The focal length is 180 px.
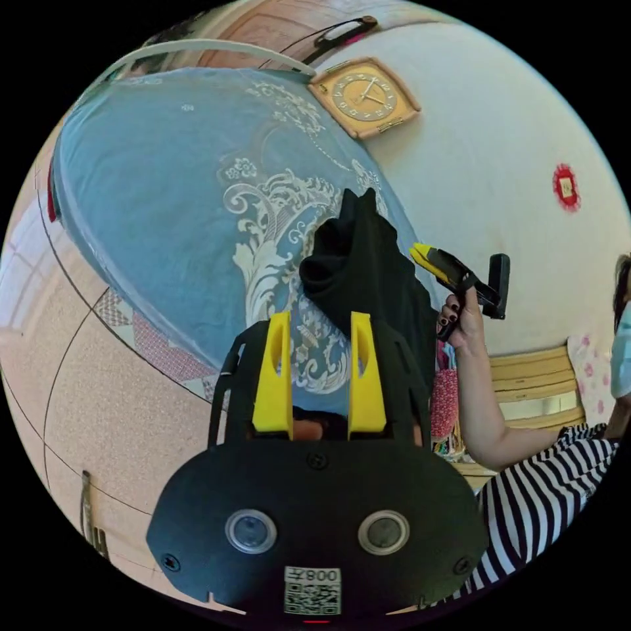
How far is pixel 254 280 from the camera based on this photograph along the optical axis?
20.7 centimetres

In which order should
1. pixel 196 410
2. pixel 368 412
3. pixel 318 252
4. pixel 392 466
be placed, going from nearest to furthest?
pixel 392 466, pixel 368 412, pixel 318 252, pixel 196 410

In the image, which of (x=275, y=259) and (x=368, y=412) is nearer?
(x=368, y=412)

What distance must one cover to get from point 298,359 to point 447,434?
1.015m

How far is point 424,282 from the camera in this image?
0.948 m

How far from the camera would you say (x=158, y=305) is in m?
0.140

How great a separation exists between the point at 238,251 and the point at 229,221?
0.041 meters

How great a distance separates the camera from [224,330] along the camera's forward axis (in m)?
0.180

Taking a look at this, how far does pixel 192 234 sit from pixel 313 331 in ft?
0.649

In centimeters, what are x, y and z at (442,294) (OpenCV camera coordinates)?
(93.5, -20.2, 119.4)

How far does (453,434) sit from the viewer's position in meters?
0.853

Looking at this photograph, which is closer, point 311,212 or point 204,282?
point 204,282

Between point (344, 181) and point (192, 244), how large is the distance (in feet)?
1.503

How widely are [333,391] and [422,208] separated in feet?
3.501

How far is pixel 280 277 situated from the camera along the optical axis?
0.233 metres

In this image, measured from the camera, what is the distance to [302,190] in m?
0.295

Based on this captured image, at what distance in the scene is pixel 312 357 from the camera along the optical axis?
257 mm

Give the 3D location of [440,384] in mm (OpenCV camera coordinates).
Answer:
(639, 332, 798)

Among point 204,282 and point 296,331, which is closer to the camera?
point 204,282

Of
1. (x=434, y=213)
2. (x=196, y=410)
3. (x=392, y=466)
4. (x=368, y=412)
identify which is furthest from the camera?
(x=434, y=213)

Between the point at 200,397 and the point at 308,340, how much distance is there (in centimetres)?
61.5

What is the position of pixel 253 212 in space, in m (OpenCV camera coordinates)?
(-0.087, -0.145, 0.214)

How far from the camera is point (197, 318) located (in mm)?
164
